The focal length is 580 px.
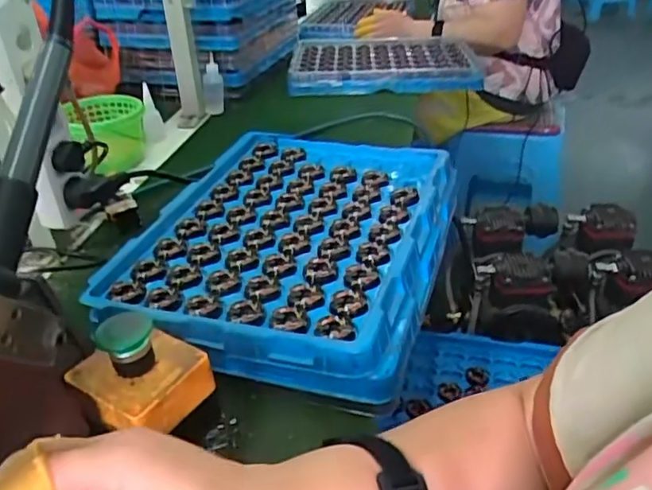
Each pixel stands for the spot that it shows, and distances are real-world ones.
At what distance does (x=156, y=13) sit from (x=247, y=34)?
0.578ft

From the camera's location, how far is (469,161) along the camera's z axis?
1565mm

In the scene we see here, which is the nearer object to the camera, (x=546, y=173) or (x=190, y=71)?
(x=190, y=71)

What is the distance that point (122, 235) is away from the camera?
0.693m

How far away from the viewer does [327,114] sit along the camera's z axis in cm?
112.5

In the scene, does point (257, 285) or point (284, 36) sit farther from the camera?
point (284, 36)

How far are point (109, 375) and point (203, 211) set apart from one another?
25.8cm

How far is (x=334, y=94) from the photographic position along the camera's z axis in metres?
1.117

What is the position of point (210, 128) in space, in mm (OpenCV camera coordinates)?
(-206, -208, 1037)

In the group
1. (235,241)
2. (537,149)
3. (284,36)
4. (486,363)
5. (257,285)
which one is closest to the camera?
(257,285)

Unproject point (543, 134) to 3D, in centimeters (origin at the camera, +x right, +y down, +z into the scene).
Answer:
(57.9, -29.5, 154.8)

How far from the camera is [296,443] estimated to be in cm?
44.5

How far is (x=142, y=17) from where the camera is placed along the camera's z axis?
1.083 metres

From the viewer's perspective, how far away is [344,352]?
0.419 m

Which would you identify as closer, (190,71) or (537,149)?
(190,71)

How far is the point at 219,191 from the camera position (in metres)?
0.667

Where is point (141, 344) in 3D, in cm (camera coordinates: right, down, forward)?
(-12.5, 6.8, 39.5)

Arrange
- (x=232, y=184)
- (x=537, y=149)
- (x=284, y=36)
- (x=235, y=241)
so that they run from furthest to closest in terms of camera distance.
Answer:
1. (x=537, y=149)
2. (x=284, y=36)
3. (x=232, y=184)
4. (x=235, y=241)

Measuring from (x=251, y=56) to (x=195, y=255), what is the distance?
2.062 ft

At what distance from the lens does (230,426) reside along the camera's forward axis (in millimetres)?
449

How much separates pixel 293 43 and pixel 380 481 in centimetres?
115.6

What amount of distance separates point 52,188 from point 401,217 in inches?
14.34

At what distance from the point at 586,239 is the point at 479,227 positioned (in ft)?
0.628
